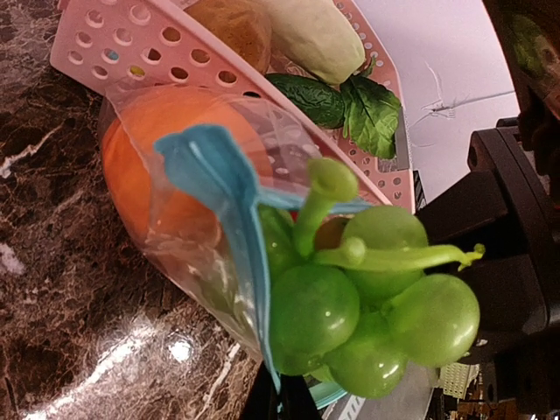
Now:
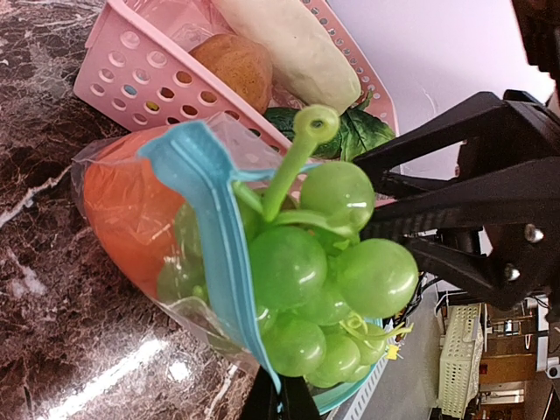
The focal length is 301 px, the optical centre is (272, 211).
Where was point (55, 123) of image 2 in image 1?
[36, 87]
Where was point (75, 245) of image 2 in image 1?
[57, 218]
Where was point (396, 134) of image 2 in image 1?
[402, 102]
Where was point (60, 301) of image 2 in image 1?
[41, 281]
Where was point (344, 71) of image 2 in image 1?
[348, 34]
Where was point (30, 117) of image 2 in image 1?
[8, 81]
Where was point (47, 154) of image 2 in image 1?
[27, 119]
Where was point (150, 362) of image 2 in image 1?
[143, 347]
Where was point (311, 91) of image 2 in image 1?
[312, 56]
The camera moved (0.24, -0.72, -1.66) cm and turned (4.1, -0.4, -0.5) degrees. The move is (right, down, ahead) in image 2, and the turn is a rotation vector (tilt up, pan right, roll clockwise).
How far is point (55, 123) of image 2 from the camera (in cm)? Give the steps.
In image 1: (36, 87)
Lens distortion: too large to triangulate
Estimated depth: about 13.1 cm
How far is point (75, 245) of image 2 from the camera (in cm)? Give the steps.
In image 1: (57, 218)
Lens distortion: too large to triangulate
Estimated depth: about 13.2 cm
